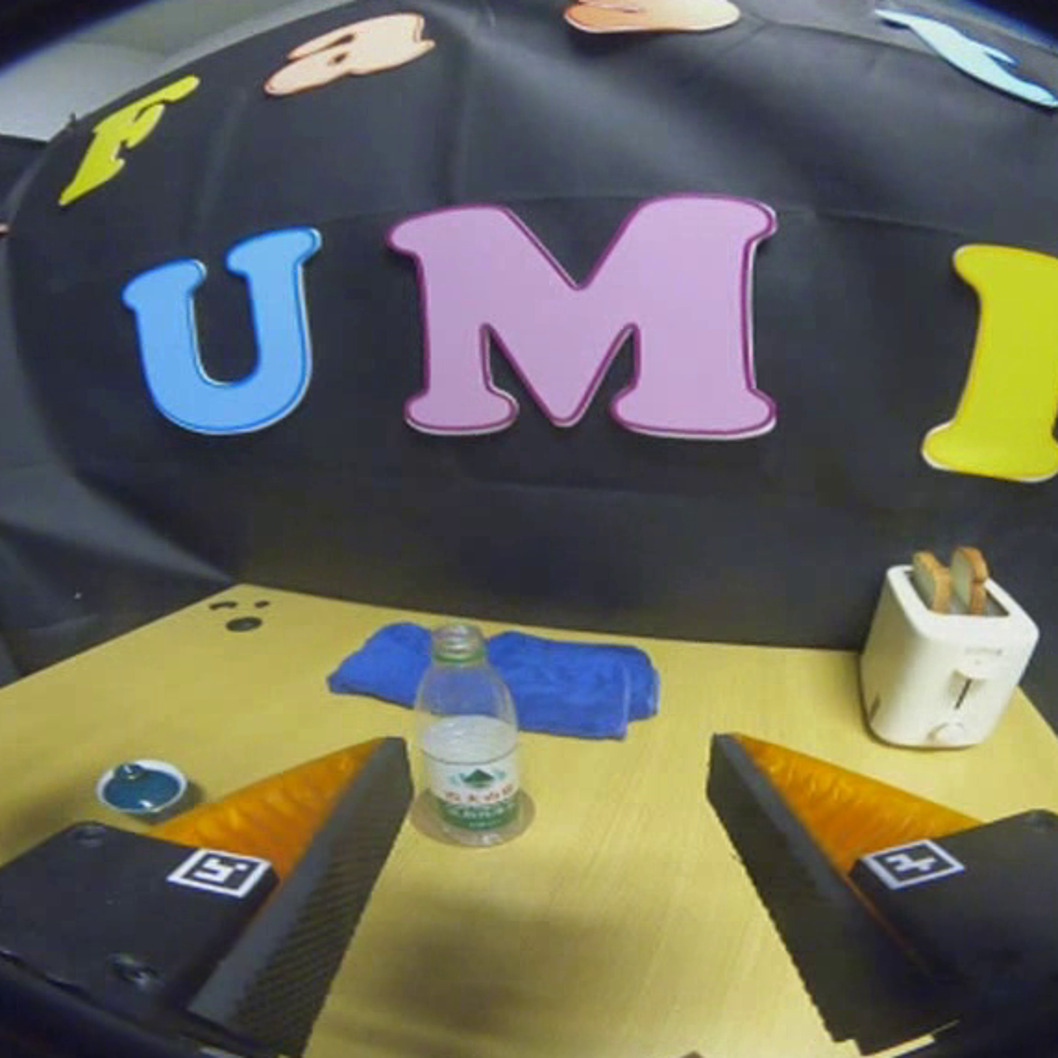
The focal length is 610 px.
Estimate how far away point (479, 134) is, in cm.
47.2
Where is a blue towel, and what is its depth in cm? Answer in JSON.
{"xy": [578, 681], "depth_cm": 66.4}
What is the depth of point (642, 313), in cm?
54.8
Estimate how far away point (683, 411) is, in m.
0.591
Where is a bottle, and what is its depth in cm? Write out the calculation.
Pixel: (470, 805)
Endpoints: (417, 736), (517, 734)
Size in the image = √((517 − 417)² + (736 − 734)²) = 100 px
Physical size ≈ 6.5 cm
Distance = focal length × physical size ÷ size in the image = 610 × 6.5 ÷ 100 = 39.6 cm
